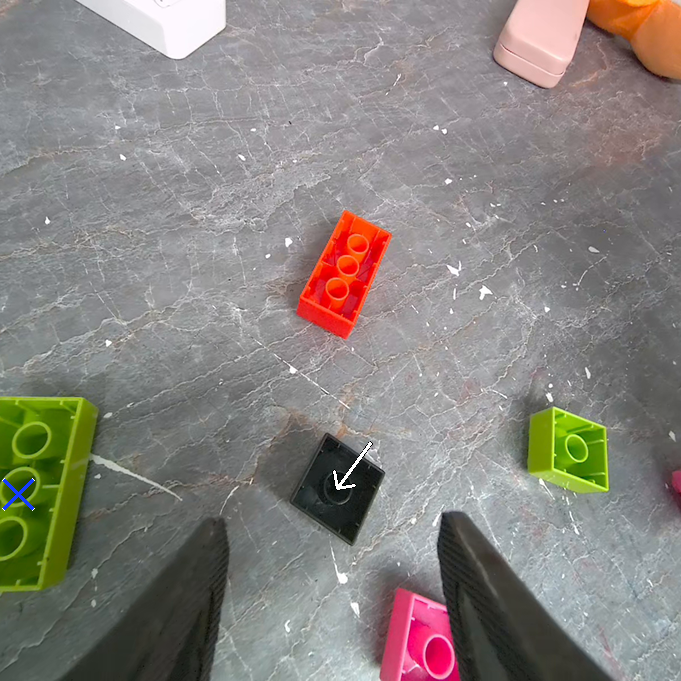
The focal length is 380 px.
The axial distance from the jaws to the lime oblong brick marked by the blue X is 43 millimetres.
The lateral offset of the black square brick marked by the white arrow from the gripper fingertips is 1 millimetre to the right.
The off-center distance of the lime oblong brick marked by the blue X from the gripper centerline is 124 millimetres to the left.
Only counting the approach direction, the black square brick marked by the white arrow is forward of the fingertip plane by 56 millimetres.
